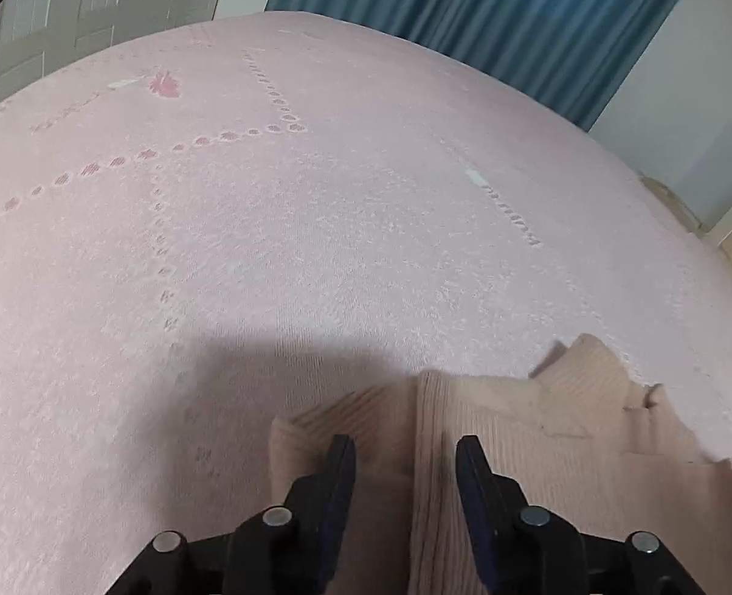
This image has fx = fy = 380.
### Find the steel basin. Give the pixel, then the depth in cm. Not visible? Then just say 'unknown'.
unknown

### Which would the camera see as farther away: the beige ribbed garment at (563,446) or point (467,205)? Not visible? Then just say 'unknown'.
point (467,205)

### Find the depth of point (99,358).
14.4 centimetres

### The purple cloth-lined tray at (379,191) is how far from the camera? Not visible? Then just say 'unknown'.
unknown

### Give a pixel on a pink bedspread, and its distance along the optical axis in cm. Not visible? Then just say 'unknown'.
(290,233), 24.0 centimetres

